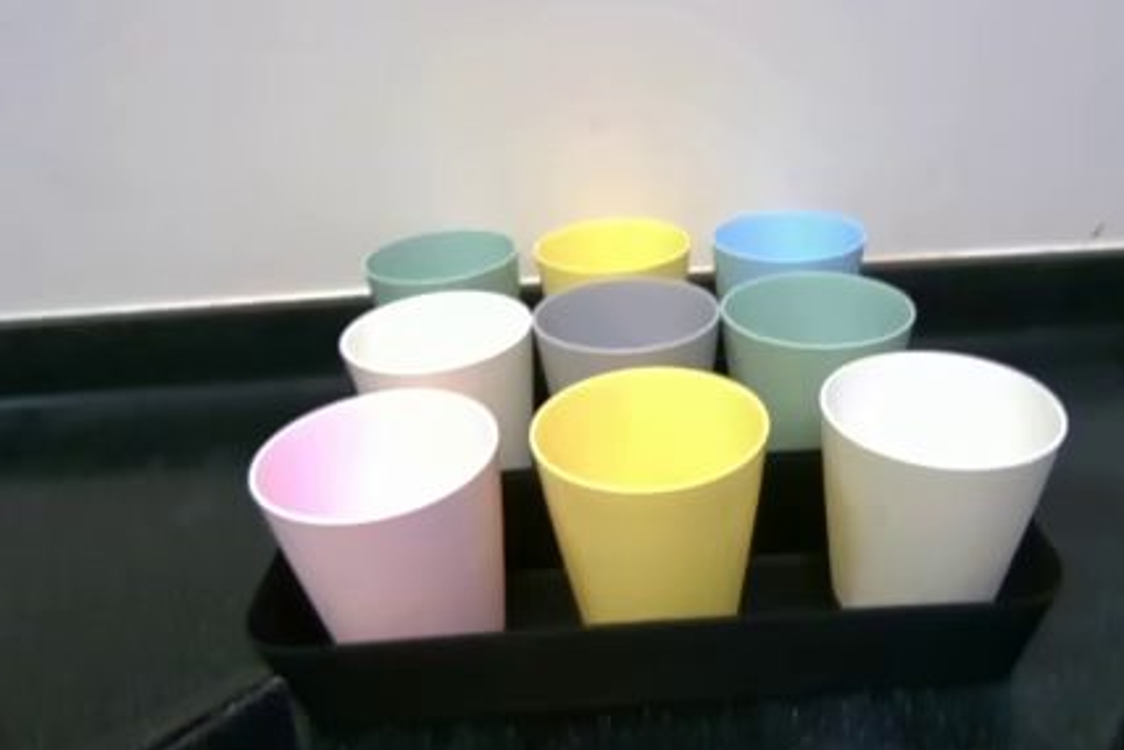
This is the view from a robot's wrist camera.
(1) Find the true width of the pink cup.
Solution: 6.9 cm
